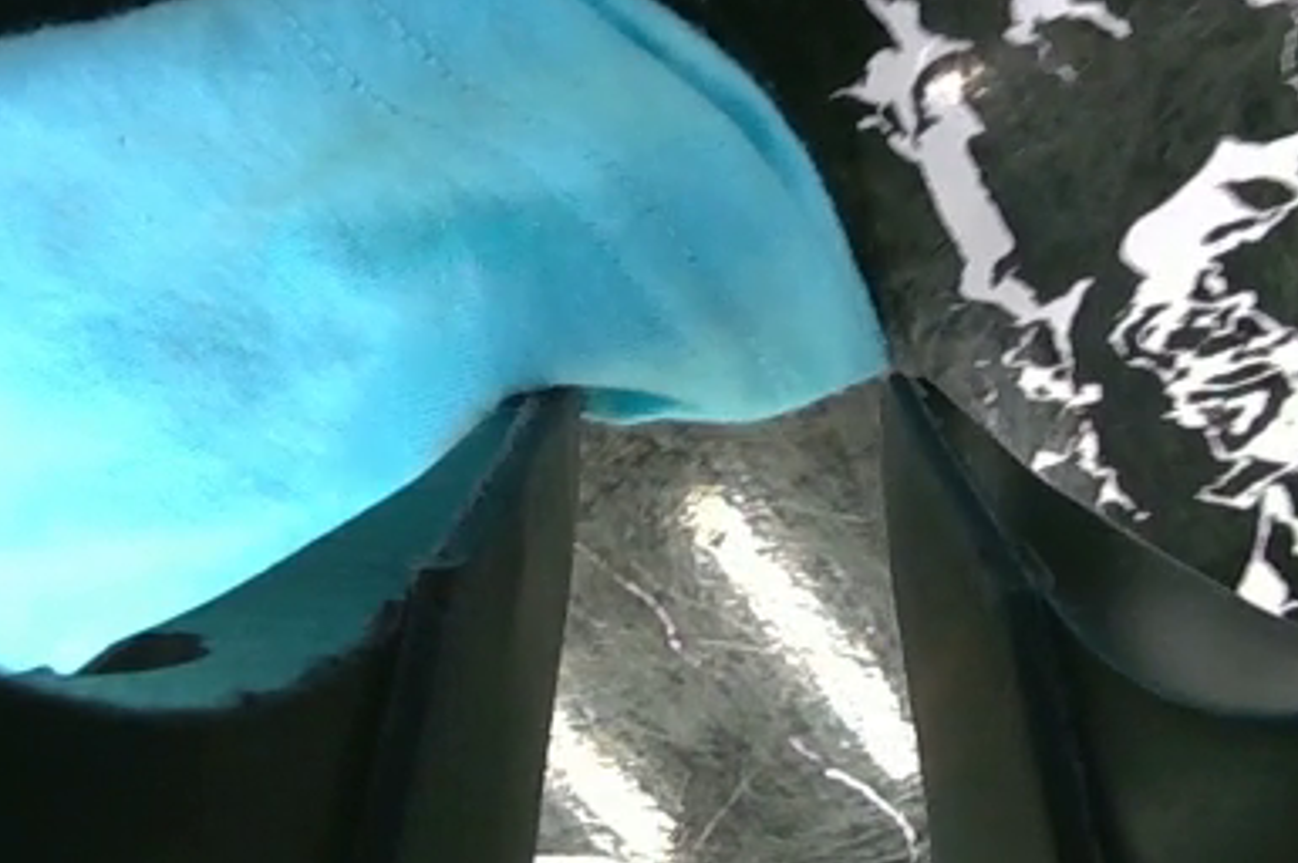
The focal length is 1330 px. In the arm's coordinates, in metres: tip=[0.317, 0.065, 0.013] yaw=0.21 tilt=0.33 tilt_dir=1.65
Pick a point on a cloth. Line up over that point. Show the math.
Cloth: at (48, 325)
Spot straight below the gripper: (726, 408)
Offset right in the image ≈ -0.067 m
Offset up in the image ≈ 0.019 m
Image right, in the arm's axes = (cos(yaw), sin(yaw)) = (cos(0.21), sin(0.21)) = (0.978, 0.208)
Image up, in the arm's axes = (-sin(yaw), cos(yaw)) = (-0.208, 0.978)
Move = offset right × image right + offset up × image up = -0.067 × (0.978, 0.208) + 0.019 × (-0.208, 0.978) = (-0.069, 0.005) m
New position = tip + move = (0.317, 0.065) + (-0.069, 0.005) = (0.248, 0.070) m
Distance to move = √((-0.069)² + 0.005²) = 0.069 m
Already lined up (within 0.02 m)? 0.069 ≥ 0.02, so no
